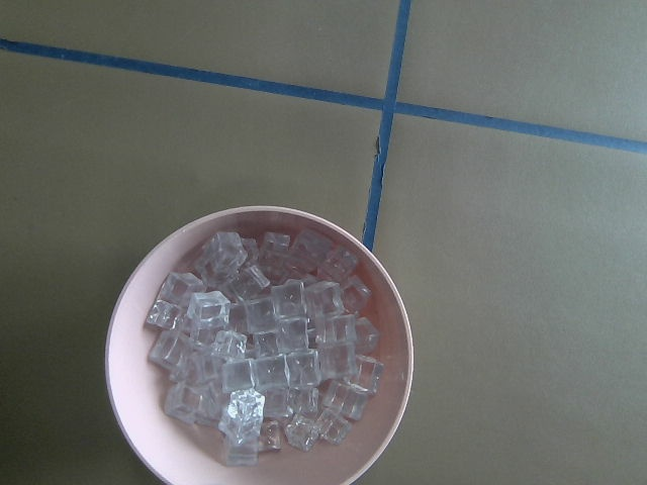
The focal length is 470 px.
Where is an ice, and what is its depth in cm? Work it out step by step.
Location: (304, 369)
Endpoints: (288, 371), (319, 367)
Span in the image = √((319 − 288)² + (371 − 367)²) = 31 px
Actual span ≈ 2.3 cm
Depth = focal length × actual span / span in the image = 470 × 2.3 / 31 = 34.9 cm
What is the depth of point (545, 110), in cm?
42.2
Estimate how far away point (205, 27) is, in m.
0.418
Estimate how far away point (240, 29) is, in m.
0.419
